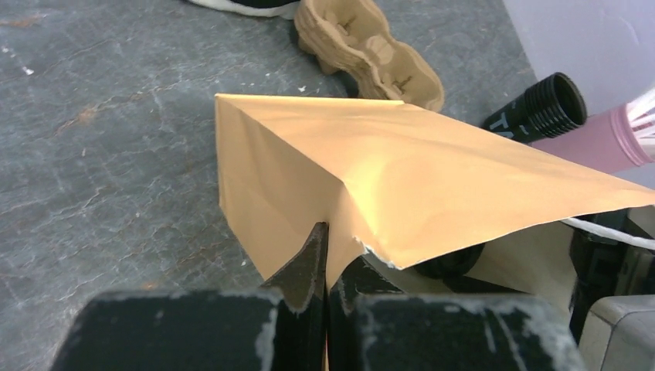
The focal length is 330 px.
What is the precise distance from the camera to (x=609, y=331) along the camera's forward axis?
0.105 metres

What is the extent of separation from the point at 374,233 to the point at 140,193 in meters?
0.283

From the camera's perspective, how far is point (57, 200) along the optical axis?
276mm

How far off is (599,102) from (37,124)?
0.916m

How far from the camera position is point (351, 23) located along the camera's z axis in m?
0.441

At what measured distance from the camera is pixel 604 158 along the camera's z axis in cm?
54.6

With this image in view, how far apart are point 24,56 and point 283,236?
308 mm

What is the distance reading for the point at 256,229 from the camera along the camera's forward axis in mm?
211

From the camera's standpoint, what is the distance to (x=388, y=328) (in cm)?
3.1

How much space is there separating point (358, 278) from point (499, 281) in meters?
0.209

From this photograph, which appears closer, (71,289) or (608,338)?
(608,338)

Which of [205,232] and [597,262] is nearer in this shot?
[597,262]

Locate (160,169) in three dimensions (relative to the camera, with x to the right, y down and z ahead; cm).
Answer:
(-16.7, -1.6, 32.1)

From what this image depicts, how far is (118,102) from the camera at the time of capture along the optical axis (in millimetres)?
320

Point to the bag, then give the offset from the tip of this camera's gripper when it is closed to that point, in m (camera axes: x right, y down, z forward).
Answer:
(432, 178), offset (0.038, -0.022, -0.030)

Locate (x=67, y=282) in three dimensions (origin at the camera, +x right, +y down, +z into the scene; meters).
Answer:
(-0.212, 0.077, 0.265)

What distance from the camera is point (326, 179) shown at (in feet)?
0.416
